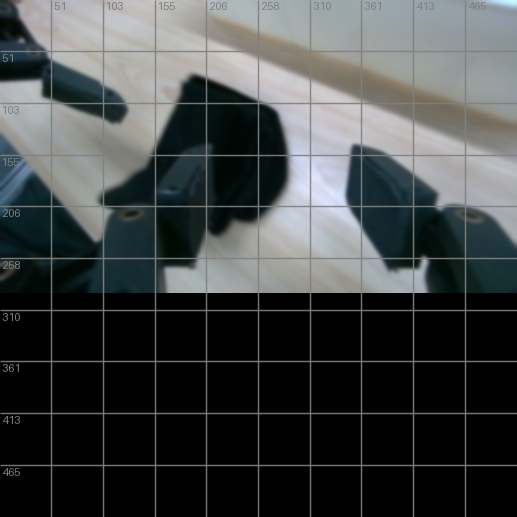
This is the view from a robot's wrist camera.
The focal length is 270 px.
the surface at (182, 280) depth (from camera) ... 0.168 m
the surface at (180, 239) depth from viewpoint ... 0.072 m
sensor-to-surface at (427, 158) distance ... 0.160 m
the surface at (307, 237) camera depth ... 0.159 m
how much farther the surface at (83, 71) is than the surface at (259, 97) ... 0.073 m
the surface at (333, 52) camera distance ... 0.192 m
